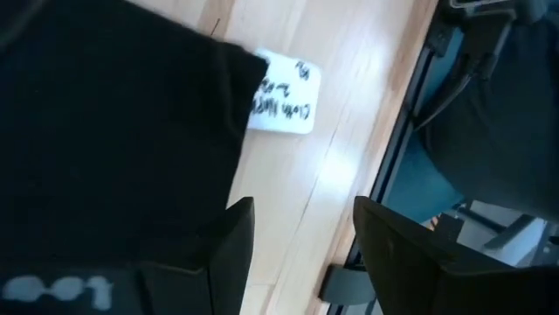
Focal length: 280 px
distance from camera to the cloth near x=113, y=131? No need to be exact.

10 cm

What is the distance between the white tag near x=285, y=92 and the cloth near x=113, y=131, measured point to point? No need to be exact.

8 cm

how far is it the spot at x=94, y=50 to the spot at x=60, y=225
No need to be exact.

6 cm

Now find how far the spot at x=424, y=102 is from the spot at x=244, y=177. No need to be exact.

16 cm

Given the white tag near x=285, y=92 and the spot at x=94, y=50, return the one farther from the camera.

the white tag near x=285, y=92

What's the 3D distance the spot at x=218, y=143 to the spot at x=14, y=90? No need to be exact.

7 cm

